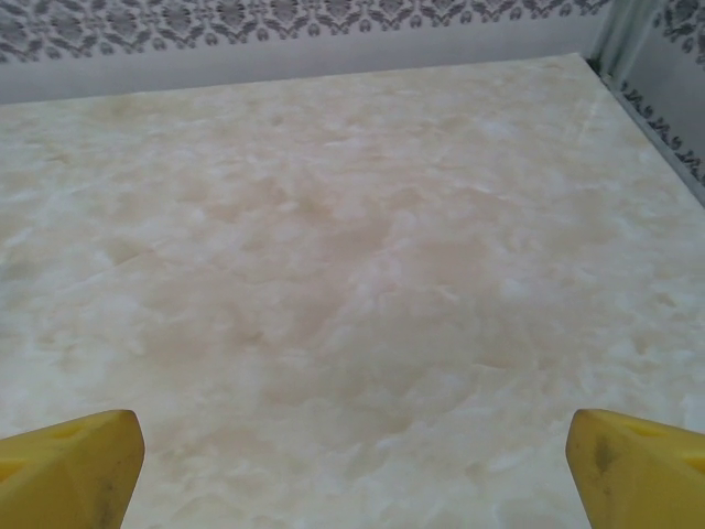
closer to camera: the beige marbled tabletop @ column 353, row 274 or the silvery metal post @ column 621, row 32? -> beige marbled tabletop
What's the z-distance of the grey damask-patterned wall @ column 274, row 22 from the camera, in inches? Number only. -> 19.2
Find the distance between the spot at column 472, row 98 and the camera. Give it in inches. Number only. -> 18.8
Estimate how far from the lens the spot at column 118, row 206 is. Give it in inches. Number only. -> 15.6
